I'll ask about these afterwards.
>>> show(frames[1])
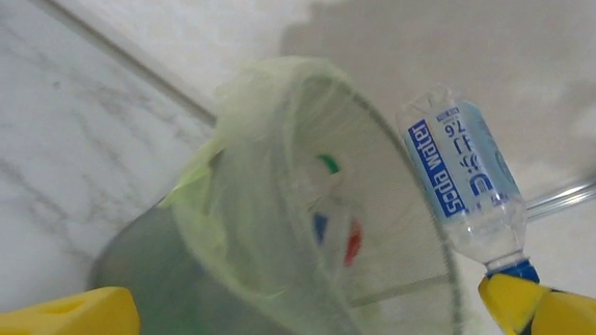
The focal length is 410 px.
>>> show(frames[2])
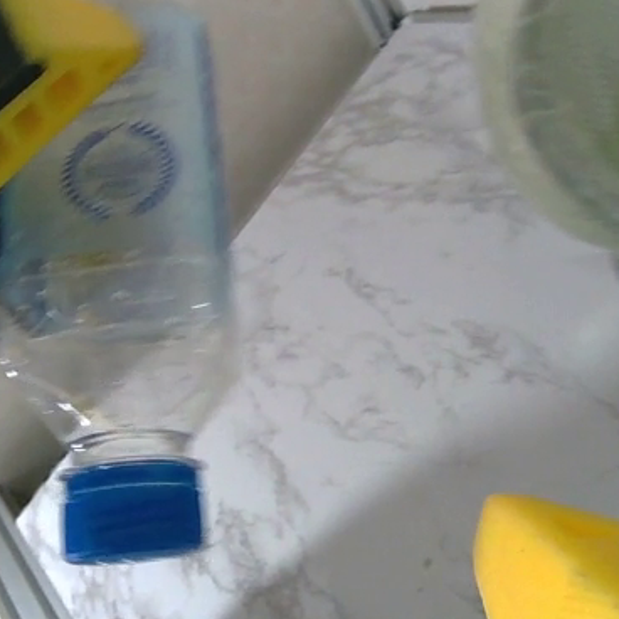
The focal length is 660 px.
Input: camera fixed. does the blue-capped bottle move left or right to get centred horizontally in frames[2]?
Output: right
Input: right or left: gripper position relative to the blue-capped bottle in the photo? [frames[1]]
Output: left
